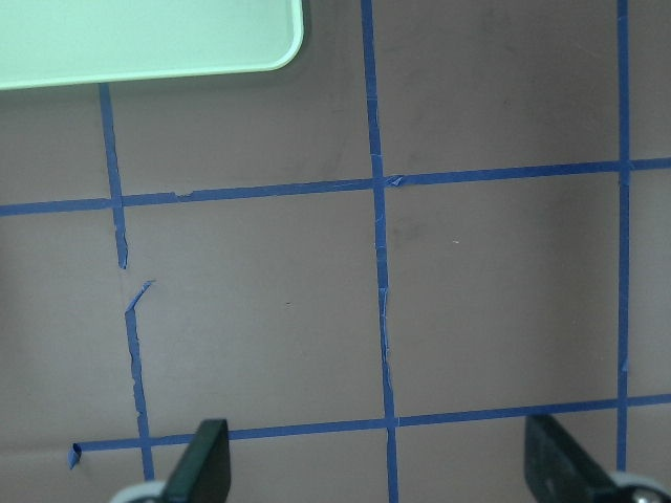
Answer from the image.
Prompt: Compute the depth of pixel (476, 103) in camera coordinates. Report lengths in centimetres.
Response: roughly 45.0 cm

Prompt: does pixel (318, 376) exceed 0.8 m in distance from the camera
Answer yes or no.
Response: no

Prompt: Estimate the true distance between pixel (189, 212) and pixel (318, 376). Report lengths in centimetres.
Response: roughly 20.1 cm

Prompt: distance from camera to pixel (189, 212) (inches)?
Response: roughly 17.9 in

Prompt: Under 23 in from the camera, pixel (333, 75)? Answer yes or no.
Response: yes

